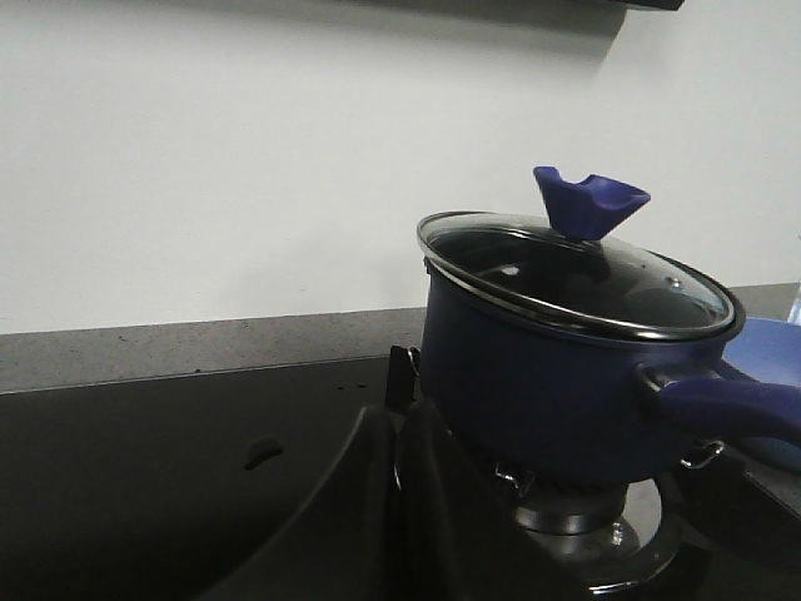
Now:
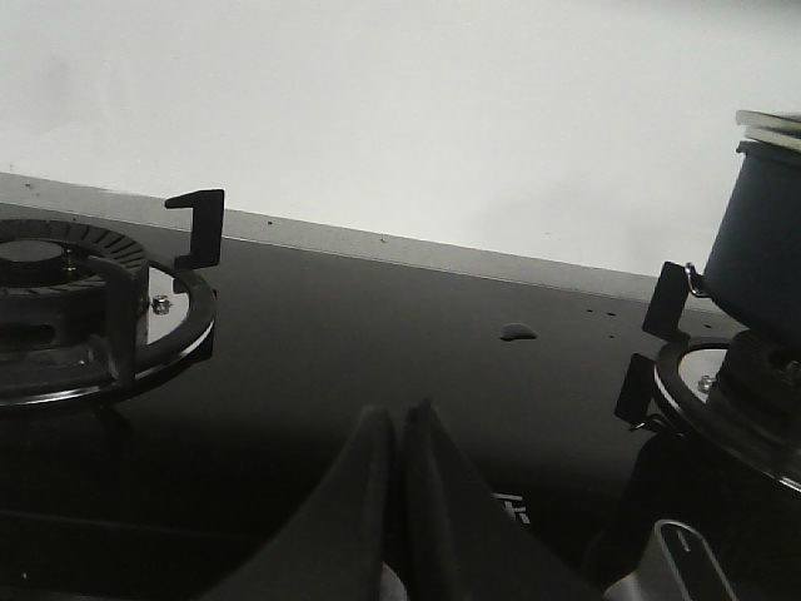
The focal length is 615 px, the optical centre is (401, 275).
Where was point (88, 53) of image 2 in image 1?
out of view
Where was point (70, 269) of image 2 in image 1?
out of view
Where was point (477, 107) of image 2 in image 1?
[198, 182]
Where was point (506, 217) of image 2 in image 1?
[256, 283]
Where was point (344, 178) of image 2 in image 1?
[59, 279]
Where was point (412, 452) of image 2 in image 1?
on the gripper
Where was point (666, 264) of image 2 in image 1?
[391, 356]
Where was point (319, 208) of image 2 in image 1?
[36, 316]
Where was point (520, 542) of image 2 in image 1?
on the gripper
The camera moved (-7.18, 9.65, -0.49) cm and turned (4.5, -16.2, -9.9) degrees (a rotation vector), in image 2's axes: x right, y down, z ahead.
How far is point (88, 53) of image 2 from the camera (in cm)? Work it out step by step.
In image 1: out of view, so can't triangulate
Depth: about 50.0 cm
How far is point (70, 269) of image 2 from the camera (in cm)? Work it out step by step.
In image 1: out of view, so can't triangulate
Depth: about 30.8 cm
